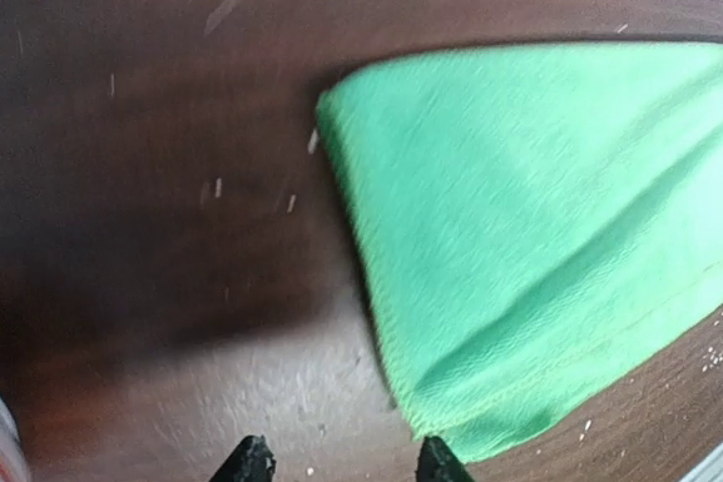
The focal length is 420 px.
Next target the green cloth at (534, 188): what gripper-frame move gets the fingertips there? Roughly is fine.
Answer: Right 7 cm, up 4 cm, forward 8 cm
